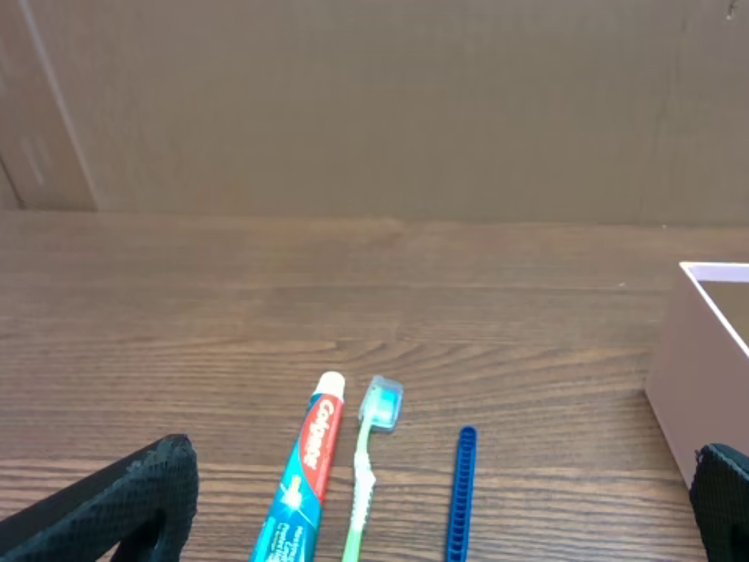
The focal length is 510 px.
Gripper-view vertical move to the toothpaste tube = down
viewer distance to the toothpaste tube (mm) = 248
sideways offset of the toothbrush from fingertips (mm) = left by 43
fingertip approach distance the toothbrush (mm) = 196
